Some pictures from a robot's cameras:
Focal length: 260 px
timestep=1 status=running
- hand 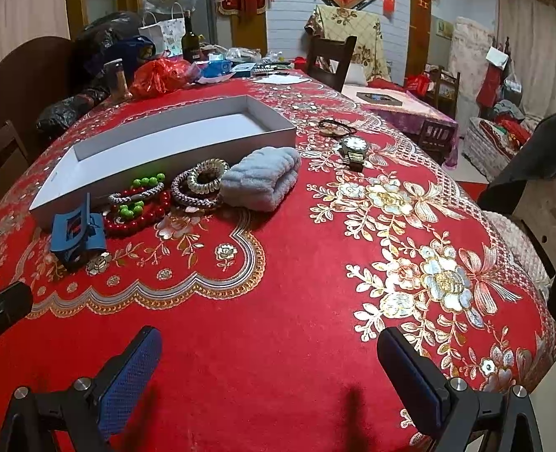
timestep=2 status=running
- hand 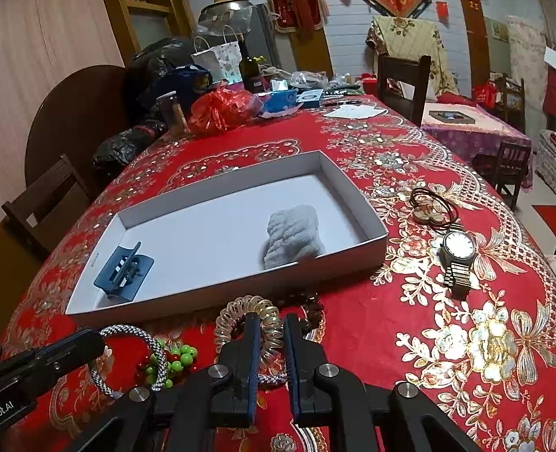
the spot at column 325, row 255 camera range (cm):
19.2
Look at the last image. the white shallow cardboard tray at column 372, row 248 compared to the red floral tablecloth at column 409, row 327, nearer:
red floral tablecloth
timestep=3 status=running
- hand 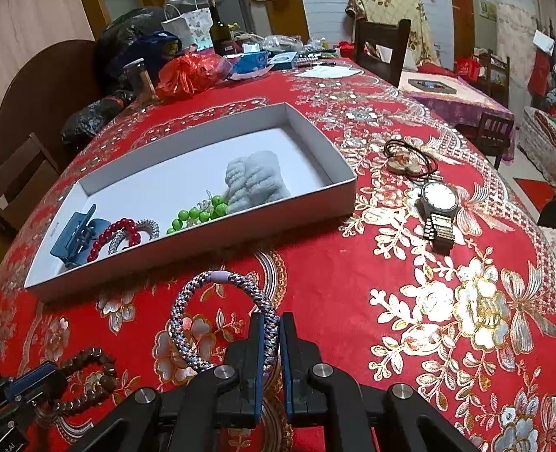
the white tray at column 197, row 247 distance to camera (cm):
18.2
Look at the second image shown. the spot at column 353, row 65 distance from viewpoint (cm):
227.0
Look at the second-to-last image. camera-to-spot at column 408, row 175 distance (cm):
33.0
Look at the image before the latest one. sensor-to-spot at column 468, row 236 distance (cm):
19.8
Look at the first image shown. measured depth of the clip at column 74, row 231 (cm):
18.4
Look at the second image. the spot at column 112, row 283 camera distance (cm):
23.1
